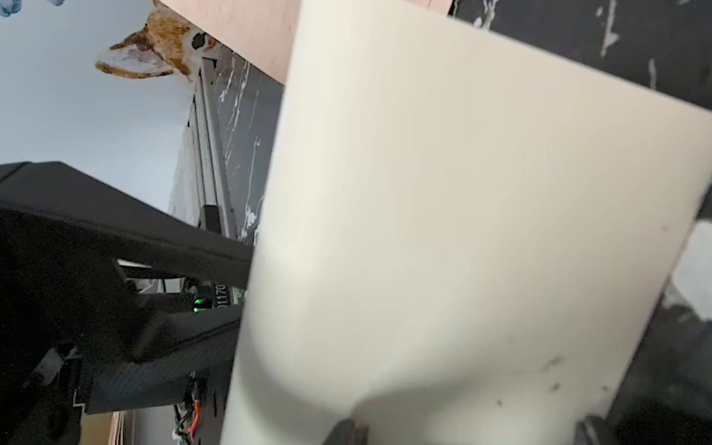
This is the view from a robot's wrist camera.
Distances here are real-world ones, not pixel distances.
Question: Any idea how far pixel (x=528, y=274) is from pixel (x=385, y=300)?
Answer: Measured in 3D, the distance from pixel (x=528, y=274) to pixel (x=385, y=300) is 2 centimeters.

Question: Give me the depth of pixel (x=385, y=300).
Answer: From the lens, pixel (x=385, y=300) is about 9 centimeters away.

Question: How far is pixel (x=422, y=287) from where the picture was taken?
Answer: In this image, the depth of pixel (x=422, y=287) is roughly 8 centimeters.

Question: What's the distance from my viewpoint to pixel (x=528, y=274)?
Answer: The distance between the lens and pixel (x=528, y=274) is 8 centimeters.

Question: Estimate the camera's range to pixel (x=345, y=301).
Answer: Seen from the camera, pixel (x=345, y=301) lies at a depth of 9 centimeters.

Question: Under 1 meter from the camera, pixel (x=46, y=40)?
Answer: yes

